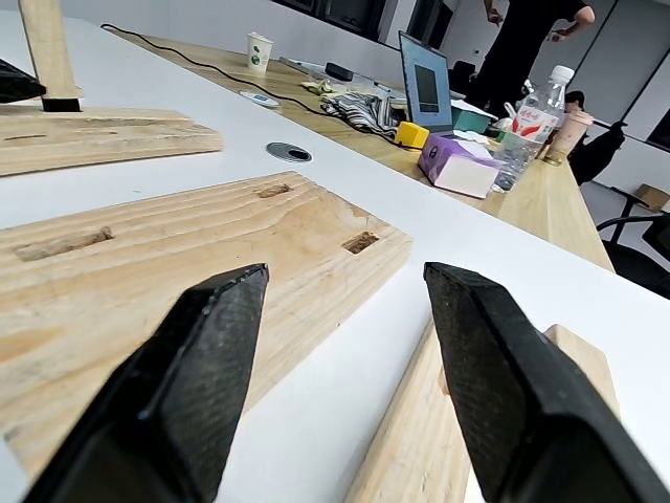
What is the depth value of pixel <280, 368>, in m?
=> ~0.148 metres
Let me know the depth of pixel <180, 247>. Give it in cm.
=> ~17.8 centimetres
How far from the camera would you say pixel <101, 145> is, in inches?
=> ~10.6 inches
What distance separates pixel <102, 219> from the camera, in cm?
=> ~17.9 centimetres
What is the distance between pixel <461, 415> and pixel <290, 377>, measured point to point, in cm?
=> ~10.3 centimetres
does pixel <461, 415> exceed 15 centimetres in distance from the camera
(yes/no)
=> no
